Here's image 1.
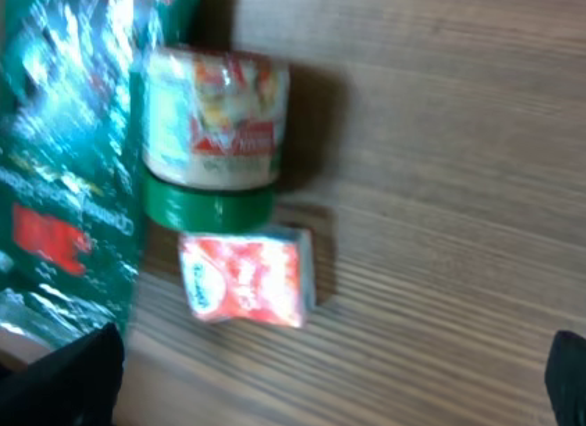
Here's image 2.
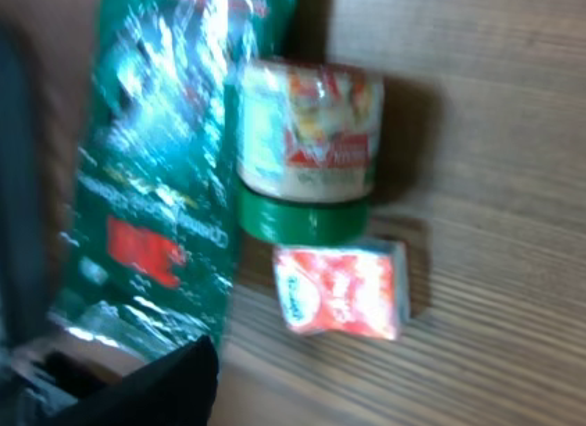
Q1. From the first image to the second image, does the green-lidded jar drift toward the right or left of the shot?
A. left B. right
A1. B.

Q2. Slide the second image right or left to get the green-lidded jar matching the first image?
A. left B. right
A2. A.

